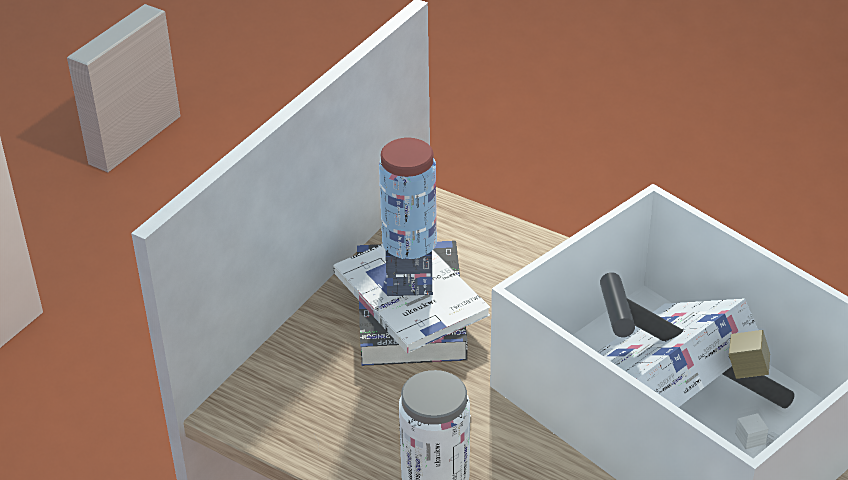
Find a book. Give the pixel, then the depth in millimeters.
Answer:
[412,311], 1973 millimeters

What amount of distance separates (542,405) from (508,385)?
6.0cm

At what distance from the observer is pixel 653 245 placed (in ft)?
6.633

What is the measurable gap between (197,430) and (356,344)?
9.70 inches

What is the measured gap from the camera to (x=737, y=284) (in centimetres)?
193.0

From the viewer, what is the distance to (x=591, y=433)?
5.930 feet

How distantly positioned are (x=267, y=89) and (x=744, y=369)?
7.657 ft

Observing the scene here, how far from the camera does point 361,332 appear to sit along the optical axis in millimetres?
1966

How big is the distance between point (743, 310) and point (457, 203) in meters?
0.532

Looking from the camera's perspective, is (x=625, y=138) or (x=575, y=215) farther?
(x=625, y=138)

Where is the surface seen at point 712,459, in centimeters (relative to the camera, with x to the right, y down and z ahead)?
(31.8, 24.2, 164.8)

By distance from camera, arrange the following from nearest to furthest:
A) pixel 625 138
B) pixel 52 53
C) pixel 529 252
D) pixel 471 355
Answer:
pixel 471 355 < pixel 529 252 < pixel 625 138 < pixel 52 53

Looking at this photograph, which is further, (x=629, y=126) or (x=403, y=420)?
(x=629, y=126)

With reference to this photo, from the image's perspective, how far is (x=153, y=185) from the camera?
3612mm

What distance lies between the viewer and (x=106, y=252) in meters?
3.423

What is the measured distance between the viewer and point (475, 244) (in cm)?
215.4

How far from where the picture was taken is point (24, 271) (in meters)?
3.165

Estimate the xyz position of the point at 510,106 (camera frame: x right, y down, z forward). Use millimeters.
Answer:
(222, -343, 3842)

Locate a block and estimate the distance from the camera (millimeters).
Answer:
(749, 354), 1780 millimeters
